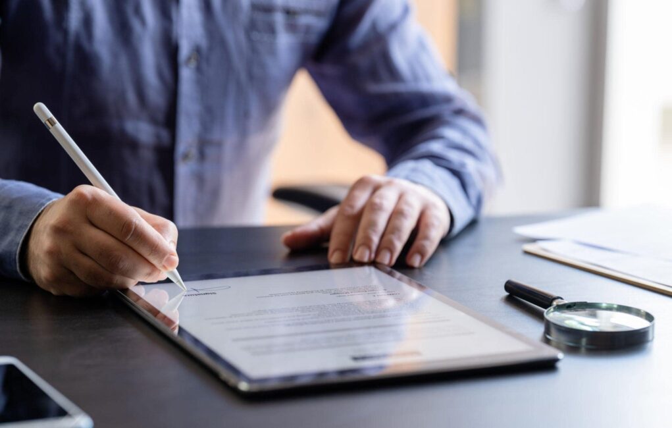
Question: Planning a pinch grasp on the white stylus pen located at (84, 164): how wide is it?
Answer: The white stylus pen located at (84, 164) measures 0.9 centimetres across.

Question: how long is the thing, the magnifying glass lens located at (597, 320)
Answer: At full length, the magnifying glass lens located at (597, 320) measures close to 6.3 centimetres.

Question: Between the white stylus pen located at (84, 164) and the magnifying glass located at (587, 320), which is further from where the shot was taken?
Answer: Between the magnifying glass located at (587, 320) and the white stylus pen located at (84, 164), the more distant from the lens is the white stylus pen.

